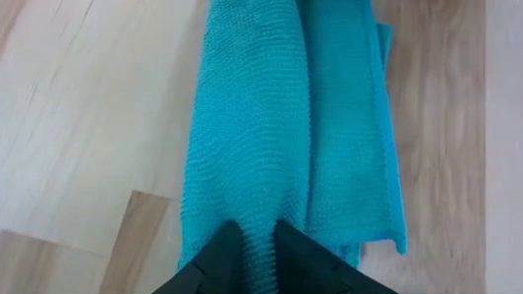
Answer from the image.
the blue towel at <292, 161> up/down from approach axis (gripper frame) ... Up 1 in
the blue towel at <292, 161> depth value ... 4 in
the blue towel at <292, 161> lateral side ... Right
